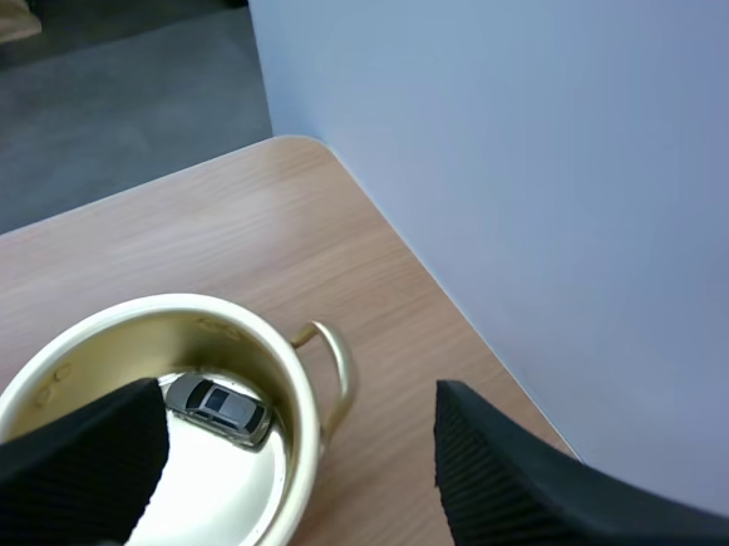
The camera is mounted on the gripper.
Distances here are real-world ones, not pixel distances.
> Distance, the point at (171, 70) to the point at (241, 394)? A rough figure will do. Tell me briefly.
Roughly 173 cm.
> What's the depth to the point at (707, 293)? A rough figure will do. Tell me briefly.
Close to 18 cm.
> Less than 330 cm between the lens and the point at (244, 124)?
Yes
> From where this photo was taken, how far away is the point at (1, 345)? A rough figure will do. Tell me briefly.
Maybe 33 cm.
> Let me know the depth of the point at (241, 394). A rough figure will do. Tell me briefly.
Its depth is about 30 cm.
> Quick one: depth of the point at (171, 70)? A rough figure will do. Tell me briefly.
About 171 cm.
